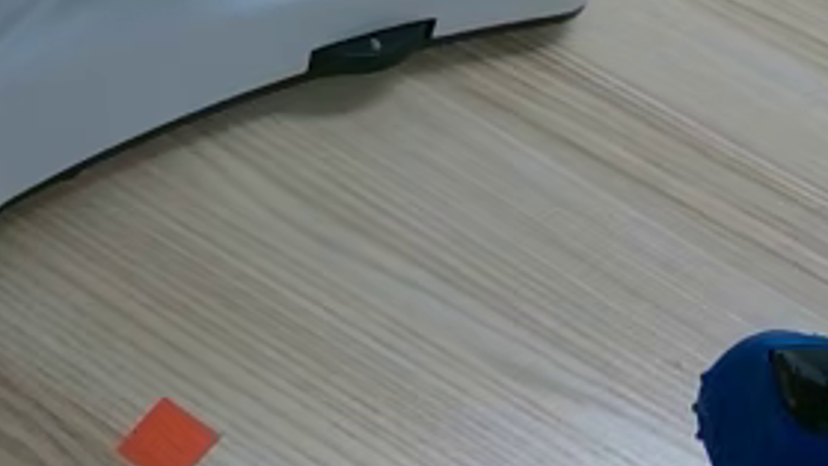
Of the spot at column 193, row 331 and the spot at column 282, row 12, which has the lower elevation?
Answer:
the spot at column 193, row 331
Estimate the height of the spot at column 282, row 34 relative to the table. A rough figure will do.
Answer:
about 0.03 meters
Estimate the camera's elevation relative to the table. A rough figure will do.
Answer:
about 0.28 meters
